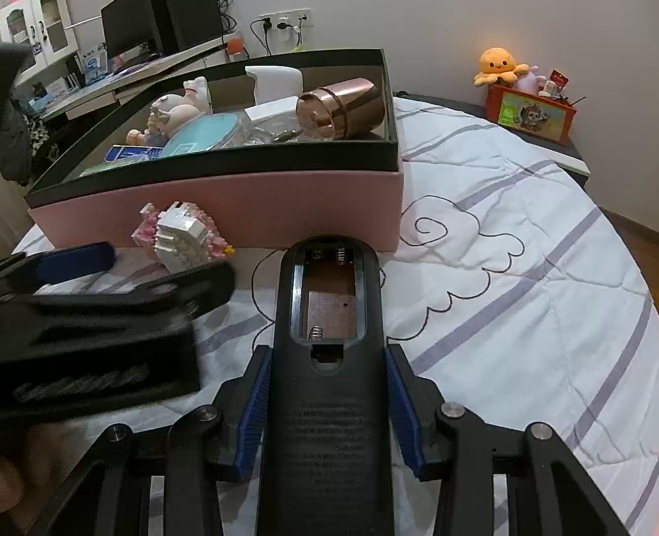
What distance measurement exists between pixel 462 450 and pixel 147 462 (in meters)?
0.08

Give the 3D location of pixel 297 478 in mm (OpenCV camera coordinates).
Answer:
(-10, 63, 78)

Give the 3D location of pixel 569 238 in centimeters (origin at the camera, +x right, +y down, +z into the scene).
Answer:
(14.4, -1.8, 14.6)

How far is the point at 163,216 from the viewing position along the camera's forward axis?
0.423ft

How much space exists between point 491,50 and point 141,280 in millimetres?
1190

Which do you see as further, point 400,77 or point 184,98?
point 400,77

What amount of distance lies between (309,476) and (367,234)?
107 millimetres

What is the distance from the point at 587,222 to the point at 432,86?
1184mm

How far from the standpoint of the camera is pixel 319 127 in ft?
0.65

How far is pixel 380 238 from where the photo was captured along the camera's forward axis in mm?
148

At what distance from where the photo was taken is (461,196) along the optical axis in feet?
0.57

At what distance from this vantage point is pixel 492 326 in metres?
0.12

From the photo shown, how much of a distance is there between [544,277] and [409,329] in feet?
0.26

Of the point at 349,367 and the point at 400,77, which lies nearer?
the point at 349,367

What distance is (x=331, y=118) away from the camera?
0.19 meters

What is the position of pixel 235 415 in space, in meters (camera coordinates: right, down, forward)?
(-0.025, 0.039, 0.073)

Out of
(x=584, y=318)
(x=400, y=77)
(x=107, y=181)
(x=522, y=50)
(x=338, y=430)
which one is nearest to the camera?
(x=338, y=430)

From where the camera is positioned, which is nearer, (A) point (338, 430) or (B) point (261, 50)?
(A) point (338, 430)

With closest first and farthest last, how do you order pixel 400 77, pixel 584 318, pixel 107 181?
pixel 584 318
pixel 107 181
pixel 400 77

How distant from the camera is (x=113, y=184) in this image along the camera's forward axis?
138 mm

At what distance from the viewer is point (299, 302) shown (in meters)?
0.12

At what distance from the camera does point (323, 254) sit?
140mm

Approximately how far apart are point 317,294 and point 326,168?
2.03 inches
